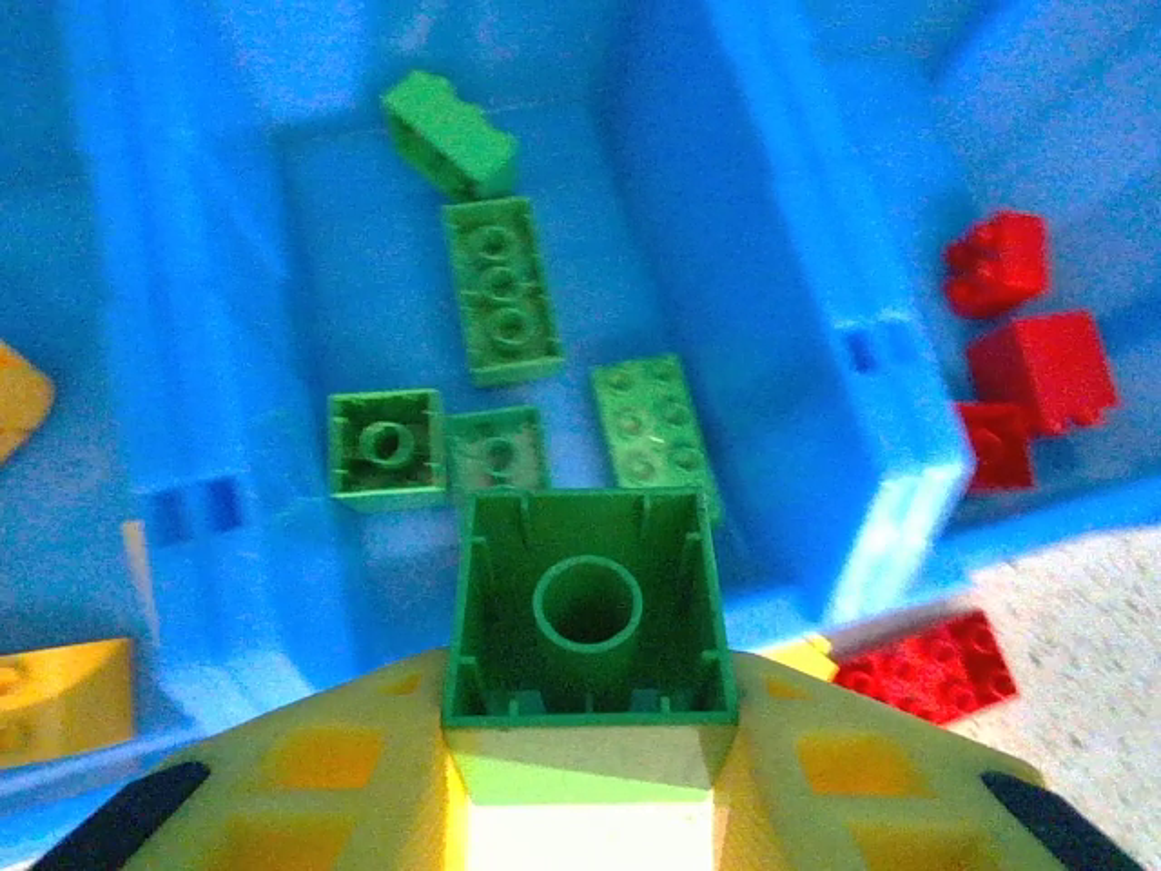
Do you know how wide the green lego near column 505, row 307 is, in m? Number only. 0.031
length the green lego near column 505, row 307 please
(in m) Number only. 0.065
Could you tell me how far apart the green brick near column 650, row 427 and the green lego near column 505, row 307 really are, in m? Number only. 0.066
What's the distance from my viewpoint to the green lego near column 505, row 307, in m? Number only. 0.250
